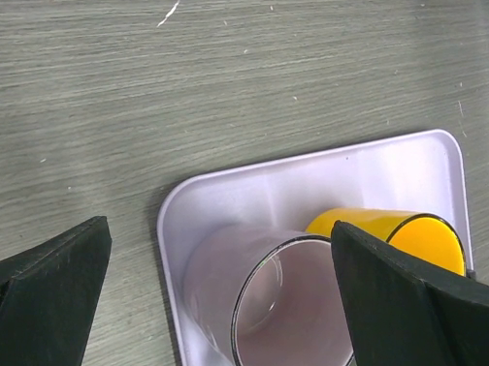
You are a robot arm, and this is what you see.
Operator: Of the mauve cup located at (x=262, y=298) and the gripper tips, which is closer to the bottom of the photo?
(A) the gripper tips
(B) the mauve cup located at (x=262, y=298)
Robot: B
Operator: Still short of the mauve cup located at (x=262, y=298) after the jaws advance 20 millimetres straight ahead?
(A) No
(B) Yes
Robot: B
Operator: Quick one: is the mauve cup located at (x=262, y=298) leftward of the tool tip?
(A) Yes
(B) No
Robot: B
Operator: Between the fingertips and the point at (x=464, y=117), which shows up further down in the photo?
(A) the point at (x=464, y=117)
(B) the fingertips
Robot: B
